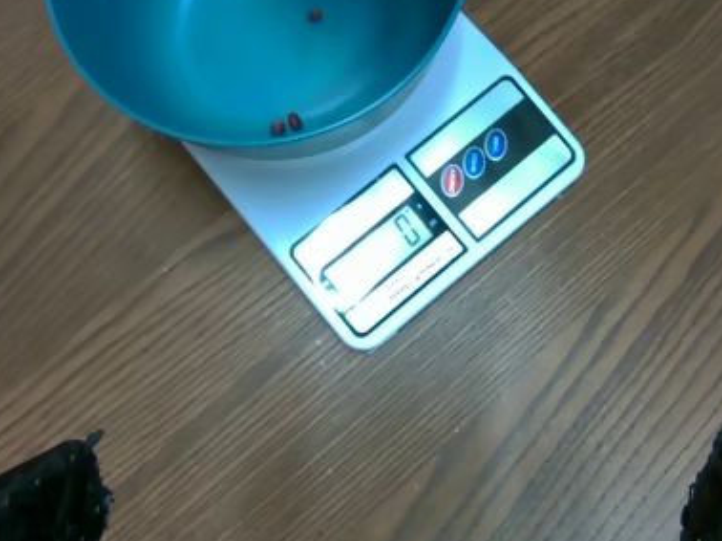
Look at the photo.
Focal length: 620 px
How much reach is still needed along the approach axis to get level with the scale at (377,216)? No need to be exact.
The scale at (377,216) is 21 cm ahead.
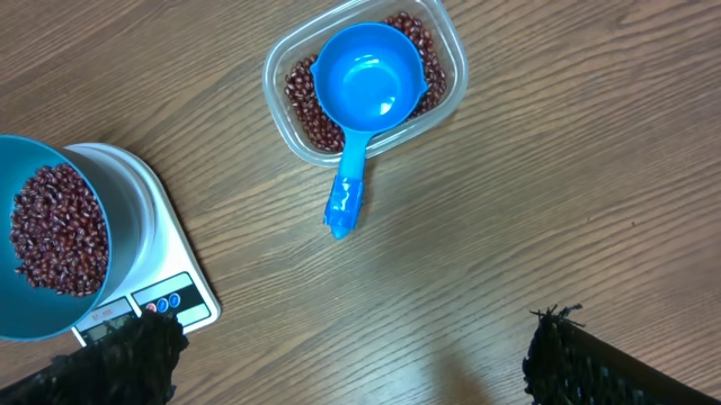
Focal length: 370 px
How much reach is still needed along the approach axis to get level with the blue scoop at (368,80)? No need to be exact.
The blue scoop at (368,80) is 27 cm ahead.
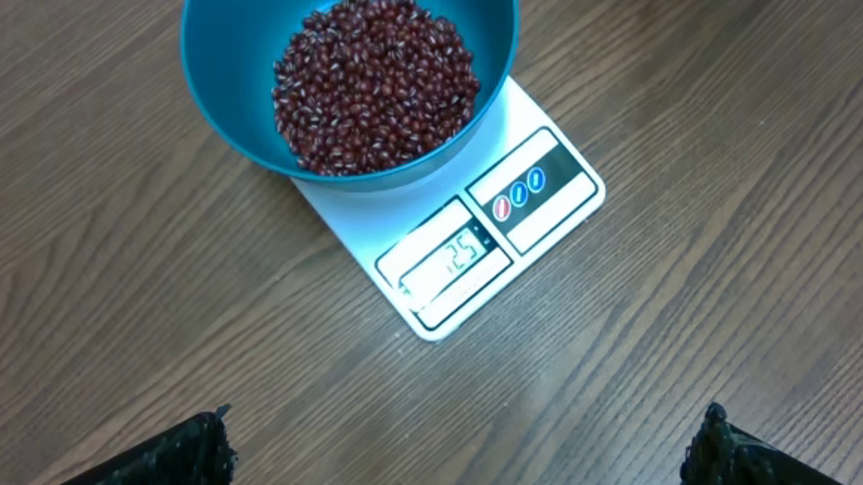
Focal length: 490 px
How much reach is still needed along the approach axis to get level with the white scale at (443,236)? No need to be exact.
The white scale at (443,236) is 21 cm ahead.
